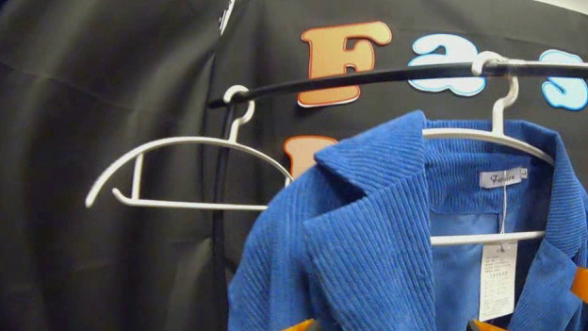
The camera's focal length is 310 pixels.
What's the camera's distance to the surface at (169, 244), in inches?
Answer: about 29.1 in
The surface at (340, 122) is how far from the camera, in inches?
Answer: about 30.6 in
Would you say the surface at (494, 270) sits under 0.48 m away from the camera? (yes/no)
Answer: yes
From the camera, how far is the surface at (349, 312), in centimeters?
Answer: about 12.6 cm
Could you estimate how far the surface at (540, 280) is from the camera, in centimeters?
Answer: about 16.8 cm
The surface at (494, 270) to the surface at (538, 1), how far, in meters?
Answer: about 1.135 m
